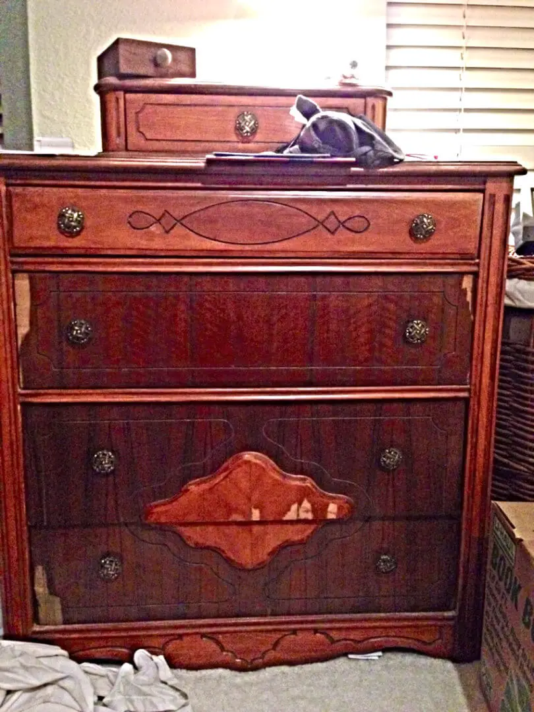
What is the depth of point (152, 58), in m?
1.455
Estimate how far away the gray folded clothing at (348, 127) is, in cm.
122.5
